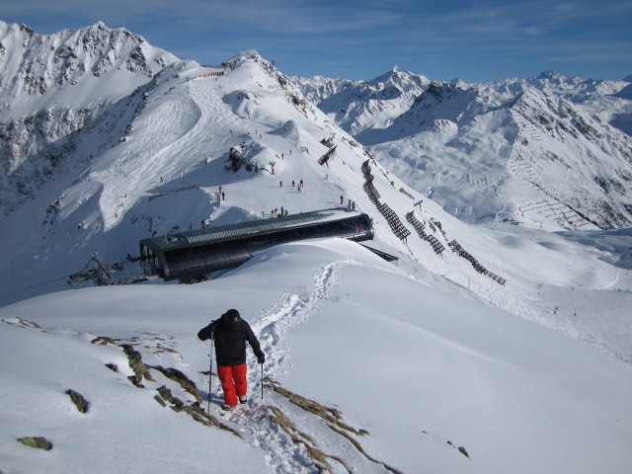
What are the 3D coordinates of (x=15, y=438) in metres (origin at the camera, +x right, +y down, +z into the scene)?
(-2.90, 1.95, 3.86)

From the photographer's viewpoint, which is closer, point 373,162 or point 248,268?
point 248,268

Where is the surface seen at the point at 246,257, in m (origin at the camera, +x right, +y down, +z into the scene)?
(-3.89, 1.13, 22.34)

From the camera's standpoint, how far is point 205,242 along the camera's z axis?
71.2 feet

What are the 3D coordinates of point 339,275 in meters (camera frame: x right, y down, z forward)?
(0.90, 1.47, 15.44)

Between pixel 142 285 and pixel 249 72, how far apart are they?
72.7 m

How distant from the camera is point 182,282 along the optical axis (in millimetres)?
20922

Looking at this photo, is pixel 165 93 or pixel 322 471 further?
pixel 165 93

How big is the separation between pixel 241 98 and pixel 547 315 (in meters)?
54.4

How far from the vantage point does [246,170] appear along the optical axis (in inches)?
1656

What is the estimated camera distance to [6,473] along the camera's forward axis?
3395 millimetres

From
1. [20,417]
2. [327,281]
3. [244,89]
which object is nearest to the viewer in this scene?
[20,417]

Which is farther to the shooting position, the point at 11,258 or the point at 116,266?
the point at 11,258

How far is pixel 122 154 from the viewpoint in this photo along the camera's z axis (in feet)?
178

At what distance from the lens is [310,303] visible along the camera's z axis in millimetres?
12102

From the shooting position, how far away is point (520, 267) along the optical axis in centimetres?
4422

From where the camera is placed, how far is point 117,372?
593 cm

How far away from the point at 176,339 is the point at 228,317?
2.81 m

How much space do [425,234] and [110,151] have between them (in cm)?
4628

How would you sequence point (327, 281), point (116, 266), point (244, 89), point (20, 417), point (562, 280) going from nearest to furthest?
point (20, 417)
point (327, 281)
point (116, 266)
point (562, 280)
point (244, 89)

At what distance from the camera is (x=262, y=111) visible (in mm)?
63875

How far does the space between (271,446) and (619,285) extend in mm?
52326

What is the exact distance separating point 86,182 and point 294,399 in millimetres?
52684
